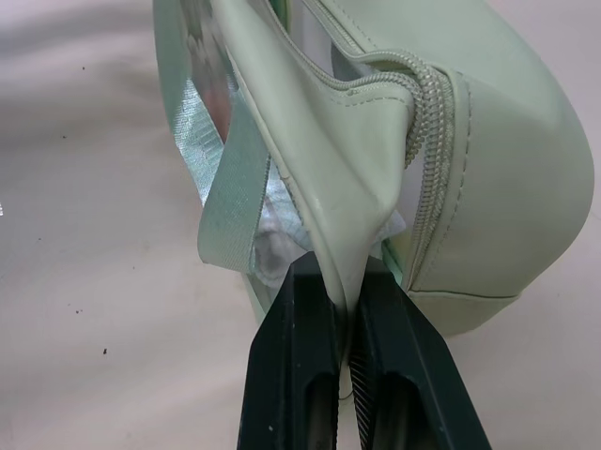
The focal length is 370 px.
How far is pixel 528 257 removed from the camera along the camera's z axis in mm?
98

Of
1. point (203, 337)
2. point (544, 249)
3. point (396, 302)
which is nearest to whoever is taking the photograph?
point (396, 302)

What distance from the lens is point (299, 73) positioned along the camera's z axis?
81mm

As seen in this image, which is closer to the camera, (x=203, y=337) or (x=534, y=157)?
(x=534, y=157)

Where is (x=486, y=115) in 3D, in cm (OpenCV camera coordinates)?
(3.9, -2.2, 7.5)

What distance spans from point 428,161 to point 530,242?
4.1 centimetres

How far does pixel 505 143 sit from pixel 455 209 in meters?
0.017

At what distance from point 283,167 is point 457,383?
0.159ft

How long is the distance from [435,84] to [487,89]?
0.52 inches

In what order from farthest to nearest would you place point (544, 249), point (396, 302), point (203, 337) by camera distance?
point (203, 337) → point (544, 249) → point (396, 302)

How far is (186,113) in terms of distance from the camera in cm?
16.8

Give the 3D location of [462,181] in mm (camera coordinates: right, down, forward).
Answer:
(35, -9, 79)

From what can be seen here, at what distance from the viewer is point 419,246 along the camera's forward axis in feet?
0.290

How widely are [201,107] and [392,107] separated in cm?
11.4

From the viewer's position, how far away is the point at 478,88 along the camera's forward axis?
7.4 centimetres

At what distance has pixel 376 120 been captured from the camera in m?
0.076

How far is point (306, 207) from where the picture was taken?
0.068 m

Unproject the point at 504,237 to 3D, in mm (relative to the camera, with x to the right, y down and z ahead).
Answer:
(51, 3, 91)

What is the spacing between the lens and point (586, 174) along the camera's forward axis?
92 millimetres

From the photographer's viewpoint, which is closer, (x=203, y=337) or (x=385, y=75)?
(x=385, y=75)

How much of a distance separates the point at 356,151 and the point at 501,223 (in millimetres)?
40

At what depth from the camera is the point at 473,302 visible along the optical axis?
111 mm

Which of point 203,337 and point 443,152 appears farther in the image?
point 203,337
